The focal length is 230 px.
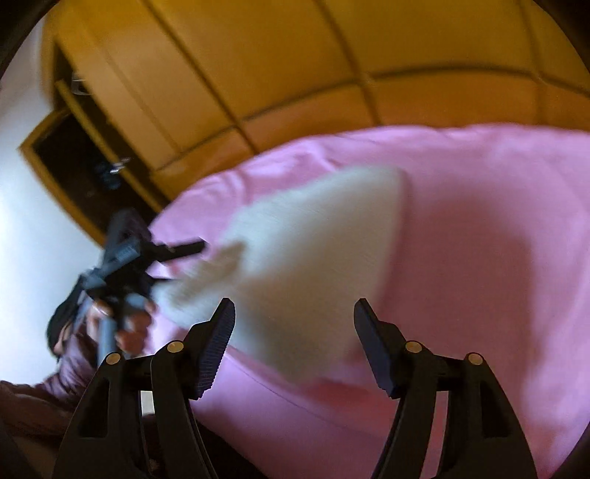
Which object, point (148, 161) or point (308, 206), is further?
point (148, 161)

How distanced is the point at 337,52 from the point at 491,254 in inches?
17.35

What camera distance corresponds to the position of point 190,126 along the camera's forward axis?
25.82 inches

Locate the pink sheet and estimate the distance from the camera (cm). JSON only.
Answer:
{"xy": [479, 240], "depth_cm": 19.5}

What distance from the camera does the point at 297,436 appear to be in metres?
0.167

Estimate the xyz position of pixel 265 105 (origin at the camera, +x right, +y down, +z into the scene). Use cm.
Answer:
(-7.6, -36.6, 50.7)

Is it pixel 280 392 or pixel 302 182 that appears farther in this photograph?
pixel 302 182

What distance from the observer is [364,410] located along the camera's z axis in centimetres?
15.7

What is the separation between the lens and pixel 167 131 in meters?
0.709

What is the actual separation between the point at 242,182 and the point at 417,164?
0.415 meters

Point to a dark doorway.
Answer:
[74,166]

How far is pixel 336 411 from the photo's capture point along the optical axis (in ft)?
0.551

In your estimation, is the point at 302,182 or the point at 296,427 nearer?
the point at 296,427

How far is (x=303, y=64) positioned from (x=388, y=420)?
1.946ft

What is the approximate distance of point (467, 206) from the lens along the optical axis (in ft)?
0.745

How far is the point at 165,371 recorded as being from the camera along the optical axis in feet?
0.202

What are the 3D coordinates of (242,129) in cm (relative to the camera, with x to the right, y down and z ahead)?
(-15.7, -34.9, 60.3)

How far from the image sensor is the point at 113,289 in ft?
0.674

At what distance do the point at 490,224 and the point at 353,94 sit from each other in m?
0.376
